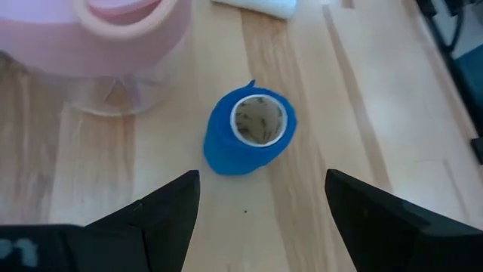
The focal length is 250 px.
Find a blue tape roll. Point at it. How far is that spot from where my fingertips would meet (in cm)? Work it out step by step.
Where the fingertips would meet: at (265, 181), depth: about 11.0 cm
Blue tape roll: at (234, 158), depth: about 13.5 cm
Ahead = object depth - fingertip depth = 13.5 - 11.0 = 2.5 cm
Right of the fingertips: about -1.5 cm
Down from the fingertips: about -0.8 cm
Straight-line distance = sqrt(ahead^2 + right^2 + down^2) = sqrt(2.5^2 + (-1.5)^2 + (-0.8)^2) = 3.0 cm
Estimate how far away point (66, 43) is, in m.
0.086
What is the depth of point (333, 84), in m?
0.223
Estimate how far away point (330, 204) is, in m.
0.101
